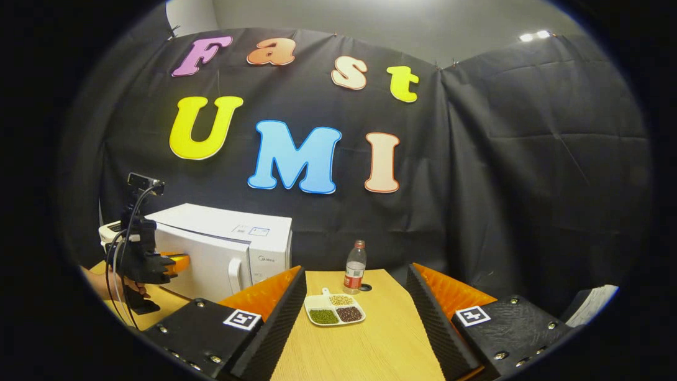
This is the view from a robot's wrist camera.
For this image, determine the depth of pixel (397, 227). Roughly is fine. 33 in
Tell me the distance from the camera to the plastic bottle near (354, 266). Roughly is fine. 22 in
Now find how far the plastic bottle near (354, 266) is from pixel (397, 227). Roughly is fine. 14 in
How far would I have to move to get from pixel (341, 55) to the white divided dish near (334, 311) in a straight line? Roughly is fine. 47 in
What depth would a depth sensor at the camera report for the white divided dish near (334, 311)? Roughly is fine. 17 in
